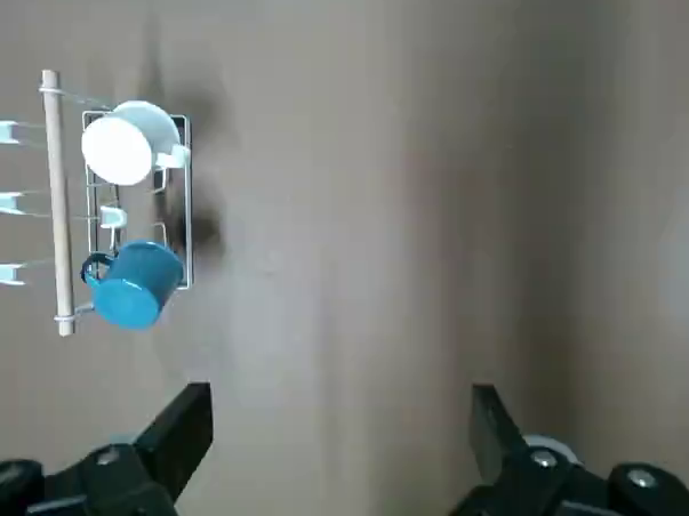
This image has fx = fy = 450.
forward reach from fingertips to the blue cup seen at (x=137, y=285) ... 28 centimeters.
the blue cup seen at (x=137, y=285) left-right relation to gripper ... Left.
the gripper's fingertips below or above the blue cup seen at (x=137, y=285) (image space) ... Below.
